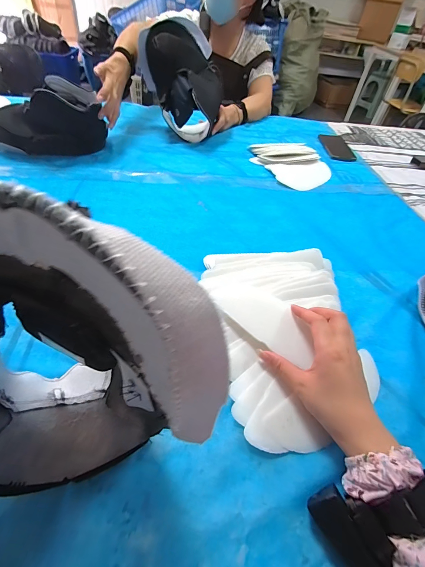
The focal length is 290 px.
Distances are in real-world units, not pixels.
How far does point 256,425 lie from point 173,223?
371 millimetres

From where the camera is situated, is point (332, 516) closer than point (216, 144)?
Yes

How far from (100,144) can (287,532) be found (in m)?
0.777

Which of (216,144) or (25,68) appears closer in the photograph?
(216,144)

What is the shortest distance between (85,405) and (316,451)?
0.244 m

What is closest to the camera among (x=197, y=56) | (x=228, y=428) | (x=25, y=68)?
(x=228, y=428)

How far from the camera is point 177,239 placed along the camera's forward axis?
1.665 feet

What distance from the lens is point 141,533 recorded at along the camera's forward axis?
24.2 cm

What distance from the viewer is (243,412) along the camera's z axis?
30.6 cm

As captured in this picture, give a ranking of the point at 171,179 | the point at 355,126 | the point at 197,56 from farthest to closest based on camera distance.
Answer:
the point at 355,126, the point at 197,56, the point at 171,179

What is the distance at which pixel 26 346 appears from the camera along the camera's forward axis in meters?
0.343

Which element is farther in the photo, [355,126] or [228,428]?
[355,126]

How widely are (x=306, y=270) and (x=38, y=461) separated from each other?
38.2 cm

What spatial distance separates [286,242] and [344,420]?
1.064 ft

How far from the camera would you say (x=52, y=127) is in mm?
612

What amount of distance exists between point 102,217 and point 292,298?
1.188 ft

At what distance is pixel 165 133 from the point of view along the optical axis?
80.5cm

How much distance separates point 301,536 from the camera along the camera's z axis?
0.830 ft

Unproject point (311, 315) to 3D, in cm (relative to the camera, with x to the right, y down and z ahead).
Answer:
(11.5, 3.7, 33.1)

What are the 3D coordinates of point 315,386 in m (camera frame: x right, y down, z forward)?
(0.104, 0.105, 0.291)

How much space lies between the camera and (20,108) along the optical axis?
600 mm

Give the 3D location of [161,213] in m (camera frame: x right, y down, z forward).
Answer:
(-0.098, -0.133, 0.548)

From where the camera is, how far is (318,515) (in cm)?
24.4
